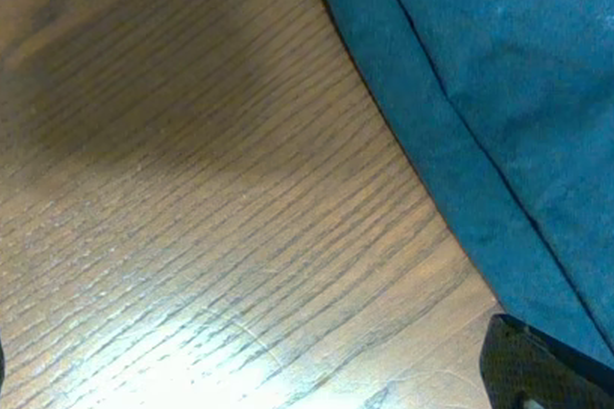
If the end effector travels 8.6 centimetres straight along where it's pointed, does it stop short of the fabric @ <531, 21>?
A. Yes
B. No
A
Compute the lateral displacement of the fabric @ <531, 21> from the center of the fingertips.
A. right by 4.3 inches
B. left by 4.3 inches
A
